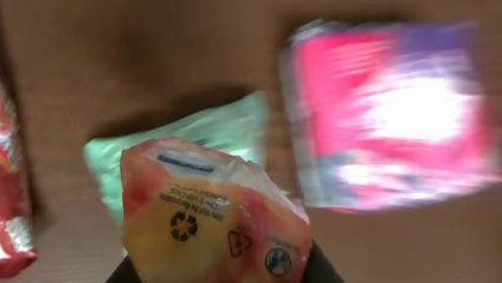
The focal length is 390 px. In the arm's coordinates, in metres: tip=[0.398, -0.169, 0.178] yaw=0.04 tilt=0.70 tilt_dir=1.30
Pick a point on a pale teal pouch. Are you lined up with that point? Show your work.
Pale teal pouch: at (228, 128)
Where the gripper would land if lowered vertically: (214, 251)
Offset right in the picture ≈ 0.044 m
Offset up in the picture ≈ 0.056 m
Picture right, in the arm's axes = (cos(yaw), sin(yaw)) = (cos(0.04), sin(0.04)) = (0.999, 0.040)
Picture up, in the arm's axes = (-sin(yaw), cos(yaw)) = (-0.040, 0.999)
Move = offset right * picture right + offset up * picture up = 0.044 * (0.999, 0.040) + 0.056 * (-0.040, 0.999) = (0.042, 0.058) m
Goal = tip + move = (0.398, -0.169) + (0.042, 0.058) = (0.440, -0.111) m
Distance to move = sqrt(0.042^2 + 0.058^2) = 0.072 m
Lined up (within 0.02 m)? 0.072 >= 0.02, so no
